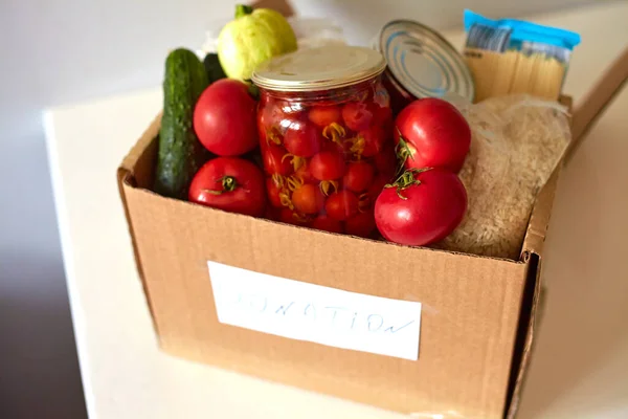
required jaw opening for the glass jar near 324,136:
87 mm.
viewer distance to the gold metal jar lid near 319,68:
581 mm.
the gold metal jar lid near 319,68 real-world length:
86 mm.
